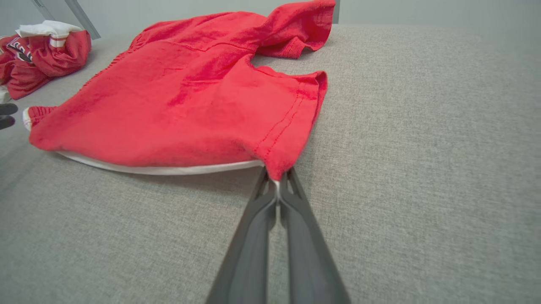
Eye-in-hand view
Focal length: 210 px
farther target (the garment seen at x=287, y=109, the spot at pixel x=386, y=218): The garment seen at x=287, y=109.
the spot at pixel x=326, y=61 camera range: 22.4 centimetres.
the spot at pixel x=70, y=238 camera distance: 14.4 centimetres.
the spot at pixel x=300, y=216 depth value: 6.8 centimetres.
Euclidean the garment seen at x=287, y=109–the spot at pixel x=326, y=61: 11.3 centimetres.
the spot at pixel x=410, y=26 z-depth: 26.6 centimetres.
